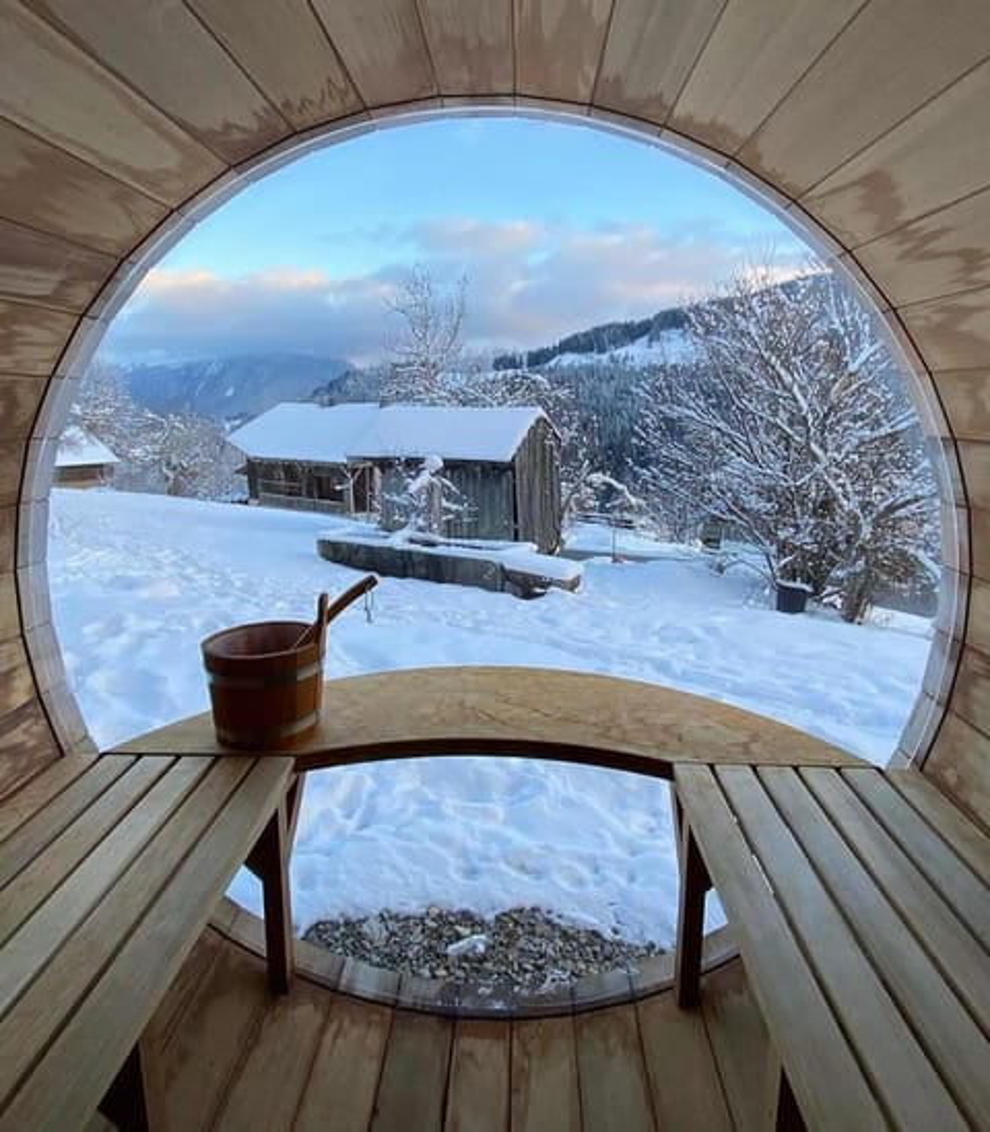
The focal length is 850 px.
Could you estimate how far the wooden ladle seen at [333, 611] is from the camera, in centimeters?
Approximately 165.7cm.
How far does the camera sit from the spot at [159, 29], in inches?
Approximately 39.7in.
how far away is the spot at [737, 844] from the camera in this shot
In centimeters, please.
Approximately 127.7cm.
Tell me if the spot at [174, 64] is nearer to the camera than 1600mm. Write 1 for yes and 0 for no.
1
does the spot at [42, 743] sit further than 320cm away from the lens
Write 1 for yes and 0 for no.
0
